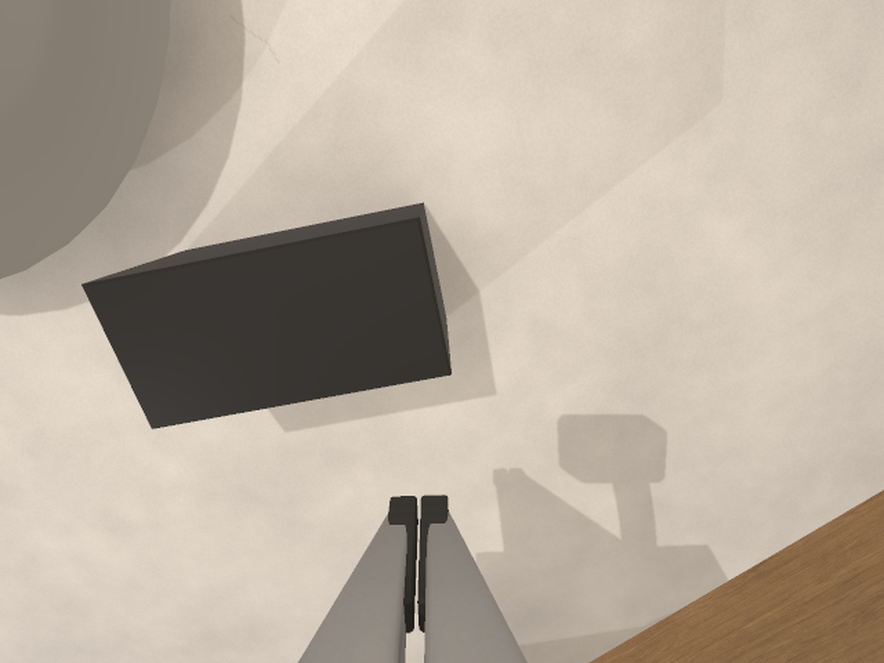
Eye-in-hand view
### Advance the TCP 2 in along its approach direction: would it remain short of the box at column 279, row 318? Write 1 for yes and 0 for no.
0

### How far in front of the tool tip does the spot at column 695, row 344 sit along the tool axis, ignoring sideways offset? [inches]
About 3.5 in.

### What left-right and up-down translation of the end effector aligns it with the box, leaving depth alone? [inches]
Left by 1.5 in, then up by 1.3 in.

### up or down in the cam view to aim at the spot at column 118, row 286
Up.

### TCP to the spot at column 246, row 550, side/vertical/depth components? [inches]
Left by 3.5 in, then down by 4.1 in, then forward by 3.4 in.

### how much to nudge the hand left or right for the spot at column 695, row 344
[inches]
Right by 4.4 in.

### The gripper needs to line up with the spot at column 118, row 286; what side-to-side move does that take? [inches]
Left by 3.1 in.

